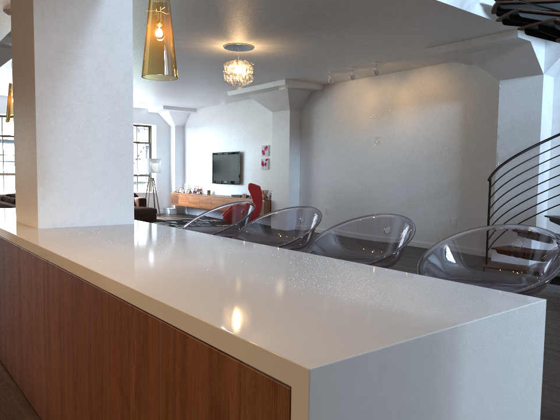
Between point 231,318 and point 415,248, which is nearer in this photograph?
point 231,318

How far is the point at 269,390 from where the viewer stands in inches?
40.3

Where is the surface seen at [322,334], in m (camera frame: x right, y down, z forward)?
(0.09, 0.27, 1.12)

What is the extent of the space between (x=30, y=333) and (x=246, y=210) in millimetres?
1511

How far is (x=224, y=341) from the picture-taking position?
115 centimetres

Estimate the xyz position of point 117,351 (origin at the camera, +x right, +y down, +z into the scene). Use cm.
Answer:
(-52, 45, 166)

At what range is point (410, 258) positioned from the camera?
24.8 feet

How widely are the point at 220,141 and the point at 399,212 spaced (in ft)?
20.0

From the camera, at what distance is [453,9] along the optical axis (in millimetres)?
5623

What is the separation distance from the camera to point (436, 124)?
27.8ft

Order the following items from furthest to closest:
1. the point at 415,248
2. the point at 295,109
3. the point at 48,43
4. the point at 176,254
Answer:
the point at 295,109 → the point at 415,248 → the point at 48,43 → the point at 176,254

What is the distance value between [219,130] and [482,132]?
7.49 m

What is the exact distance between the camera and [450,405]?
121 centimetres

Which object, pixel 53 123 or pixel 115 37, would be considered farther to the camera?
pixel 115 37

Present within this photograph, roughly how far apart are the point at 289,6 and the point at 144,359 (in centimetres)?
485

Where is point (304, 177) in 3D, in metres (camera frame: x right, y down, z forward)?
(0.53, -0.68, 11.03)

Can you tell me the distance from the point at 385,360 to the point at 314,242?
1517mm

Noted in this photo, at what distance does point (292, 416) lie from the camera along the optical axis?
966mm

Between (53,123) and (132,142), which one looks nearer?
(53,123)

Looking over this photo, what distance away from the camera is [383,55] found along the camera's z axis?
783 centimetres

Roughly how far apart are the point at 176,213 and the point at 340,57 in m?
8.47

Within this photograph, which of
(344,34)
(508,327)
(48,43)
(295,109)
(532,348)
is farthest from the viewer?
(295,109)

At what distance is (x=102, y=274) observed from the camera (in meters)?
1.74
